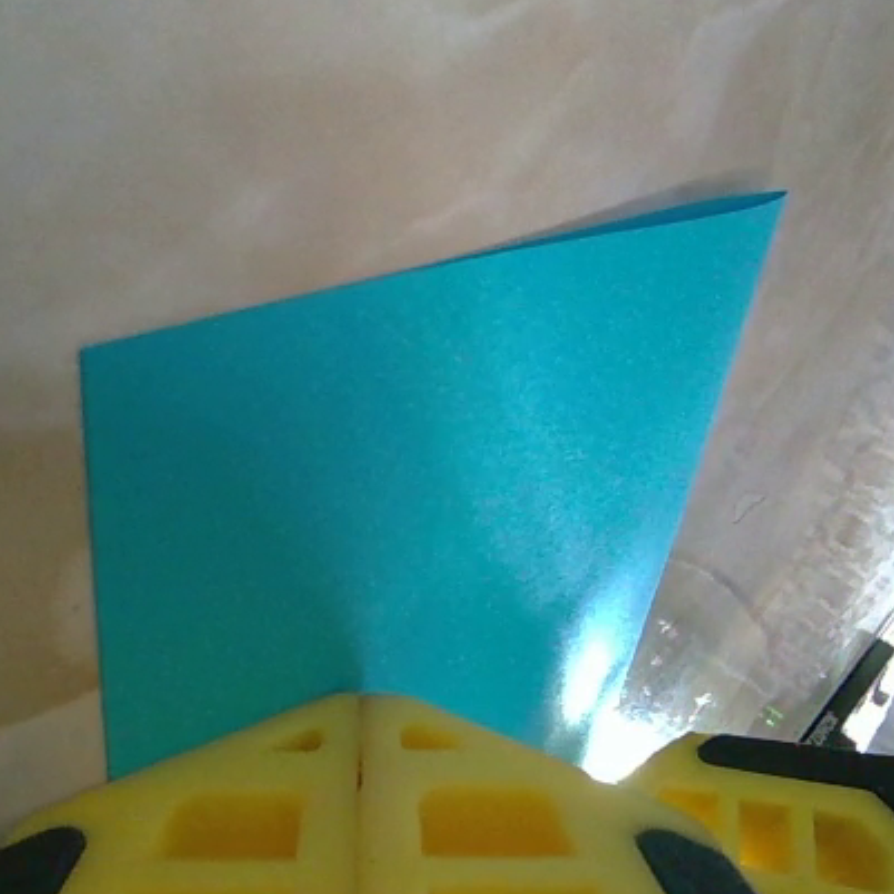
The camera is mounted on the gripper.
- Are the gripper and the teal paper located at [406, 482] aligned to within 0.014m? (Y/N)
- N
